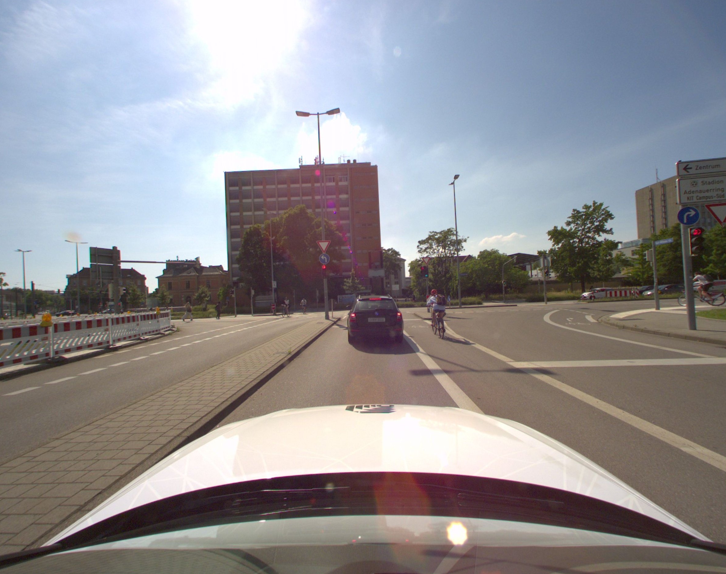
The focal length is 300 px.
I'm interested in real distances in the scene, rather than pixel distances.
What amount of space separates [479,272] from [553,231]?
1558 centimetres

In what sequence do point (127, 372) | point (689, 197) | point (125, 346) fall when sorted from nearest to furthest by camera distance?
point (127, 372)
point (689, 197)
point (125, 346)

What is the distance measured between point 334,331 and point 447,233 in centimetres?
6283

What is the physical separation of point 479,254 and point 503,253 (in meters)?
3.65

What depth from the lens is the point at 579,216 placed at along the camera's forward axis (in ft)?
165

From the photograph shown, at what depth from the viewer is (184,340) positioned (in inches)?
476

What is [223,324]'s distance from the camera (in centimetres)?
1993

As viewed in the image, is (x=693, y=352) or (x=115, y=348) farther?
(x=115, y=348)

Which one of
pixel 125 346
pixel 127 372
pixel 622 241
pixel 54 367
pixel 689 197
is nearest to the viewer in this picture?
pixel 127 372

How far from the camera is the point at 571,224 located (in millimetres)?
51394

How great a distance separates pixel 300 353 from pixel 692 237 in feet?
229

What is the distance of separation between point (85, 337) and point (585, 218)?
63.2 meters

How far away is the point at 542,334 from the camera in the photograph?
33.0ft

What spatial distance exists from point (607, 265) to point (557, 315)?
42624 mm

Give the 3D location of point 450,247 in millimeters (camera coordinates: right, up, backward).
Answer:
(19665, 8821, -67186)

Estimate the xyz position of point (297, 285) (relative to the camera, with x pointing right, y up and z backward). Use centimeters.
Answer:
(-1202, 29, -5491)

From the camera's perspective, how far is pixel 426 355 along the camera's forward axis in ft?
23.4

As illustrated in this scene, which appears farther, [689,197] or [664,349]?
[689,197]

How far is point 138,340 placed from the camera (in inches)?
485

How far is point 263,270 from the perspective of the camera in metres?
53.5

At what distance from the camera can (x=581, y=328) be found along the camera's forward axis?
1126cm

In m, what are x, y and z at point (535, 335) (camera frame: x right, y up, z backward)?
(5.83, -1.61, -9.96)

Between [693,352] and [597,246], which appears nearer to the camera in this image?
[693,352]
